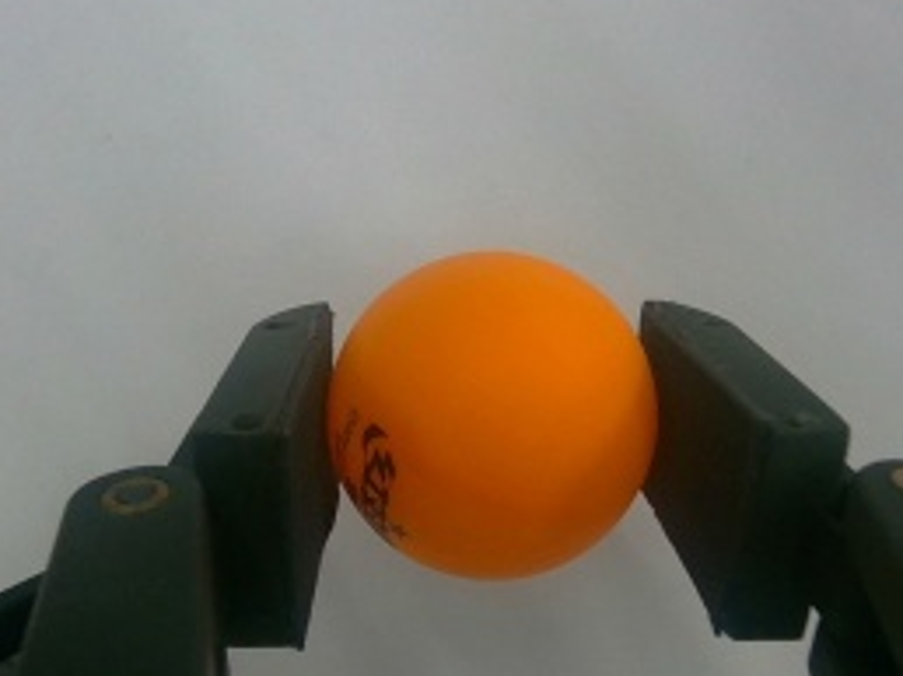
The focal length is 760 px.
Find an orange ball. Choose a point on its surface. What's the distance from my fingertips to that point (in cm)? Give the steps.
Where the fingertips would meet: pixel (492, 425), depth ≈ 11.2 cm
Orange ball: pixel (491, 390), depth ≈ 8.0 cm
Forward = object depth − fingertip depth = 8.0 − 11.2 = -3.2 cm
Right of the fingertips ≈ -0.3 cm
Down from the fingertips ≈ -0.6 cm
Total distance = √(forward² + right² + down²) = √((-3.2)² + (-0.3)² + (-0.6)²) = 3.3 cm
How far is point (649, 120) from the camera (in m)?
0.148
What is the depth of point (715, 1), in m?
0.147
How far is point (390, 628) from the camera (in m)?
0.149
